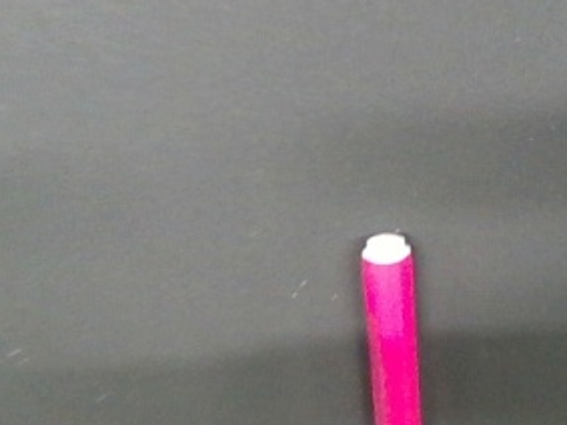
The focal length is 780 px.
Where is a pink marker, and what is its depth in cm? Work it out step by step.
Pixel: (393, 397)
Edges: (372, 416), (420, 413)
Span in the image = √((420 − 372)² + (416 − 413)²) = 48 px
Real span ≈ 1.6 cm
Depth = focal length × real span ÷ span in the image = 780 × 1.6 ÷ 48 = 26.0 cm
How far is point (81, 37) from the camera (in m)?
0.230
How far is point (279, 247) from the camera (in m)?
0.248
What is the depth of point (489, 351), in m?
0.258
